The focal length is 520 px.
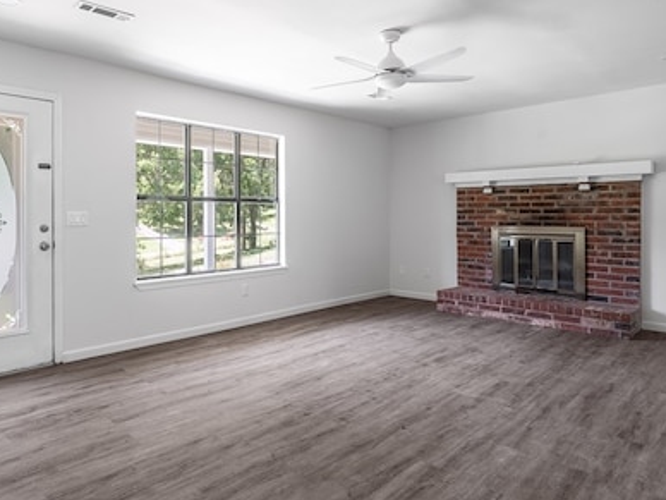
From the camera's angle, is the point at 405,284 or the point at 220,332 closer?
the point at 220,332

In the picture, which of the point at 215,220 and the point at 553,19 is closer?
the point at 553,19

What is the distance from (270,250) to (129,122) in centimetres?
219

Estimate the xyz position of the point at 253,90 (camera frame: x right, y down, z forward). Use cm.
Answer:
(-82, -163, 513)

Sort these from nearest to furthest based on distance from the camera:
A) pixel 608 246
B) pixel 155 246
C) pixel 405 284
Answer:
pixel 155 246
pixel 608 246
pixel 405 284

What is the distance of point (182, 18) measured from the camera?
3213 mm

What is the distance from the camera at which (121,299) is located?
4372 mm

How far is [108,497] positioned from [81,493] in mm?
131

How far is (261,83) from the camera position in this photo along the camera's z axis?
4875 mm

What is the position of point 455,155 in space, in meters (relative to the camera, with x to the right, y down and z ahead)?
(1.55, -1.23, 6.78)

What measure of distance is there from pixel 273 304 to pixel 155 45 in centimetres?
307

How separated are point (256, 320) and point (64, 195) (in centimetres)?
241

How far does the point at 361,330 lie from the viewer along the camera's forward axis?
5.29m

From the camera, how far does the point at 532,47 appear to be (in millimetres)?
4006

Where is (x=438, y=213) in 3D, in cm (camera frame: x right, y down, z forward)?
(137, -49, 701)

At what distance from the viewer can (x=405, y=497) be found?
2.27 metres

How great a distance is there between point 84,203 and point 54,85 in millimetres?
958

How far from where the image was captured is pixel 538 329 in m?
5.44

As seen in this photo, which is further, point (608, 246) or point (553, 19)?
point (608, 246)

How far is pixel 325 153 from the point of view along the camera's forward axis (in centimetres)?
641

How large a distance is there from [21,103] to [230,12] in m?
1.81

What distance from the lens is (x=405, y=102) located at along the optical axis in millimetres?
5712

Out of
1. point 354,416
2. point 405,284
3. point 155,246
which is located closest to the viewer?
point 354,416
